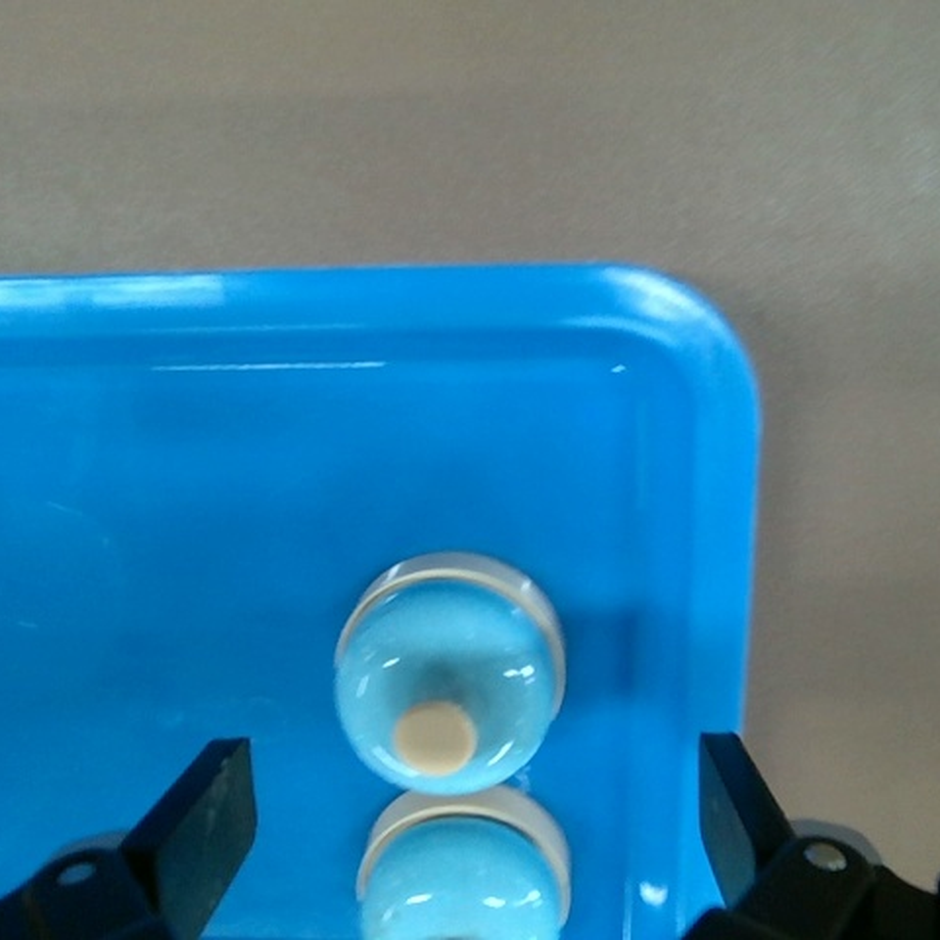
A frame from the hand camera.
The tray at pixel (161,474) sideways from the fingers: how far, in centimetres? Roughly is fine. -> left: 9 cm
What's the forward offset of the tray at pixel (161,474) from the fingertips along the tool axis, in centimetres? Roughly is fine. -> about 6 cm
